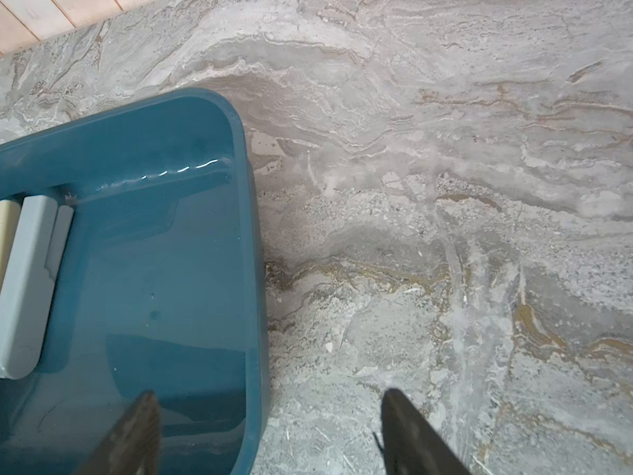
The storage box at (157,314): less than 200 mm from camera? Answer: Nope
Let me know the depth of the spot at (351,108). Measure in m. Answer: Maybe 0.292 m.
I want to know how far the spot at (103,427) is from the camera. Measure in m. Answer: It's 0.263 m away.
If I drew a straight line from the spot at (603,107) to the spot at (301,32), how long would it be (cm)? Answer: That's roughly 23.7 cm.
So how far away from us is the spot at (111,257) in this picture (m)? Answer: Approximately 0.299 m.
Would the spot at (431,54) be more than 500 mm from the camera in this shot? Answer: Nope
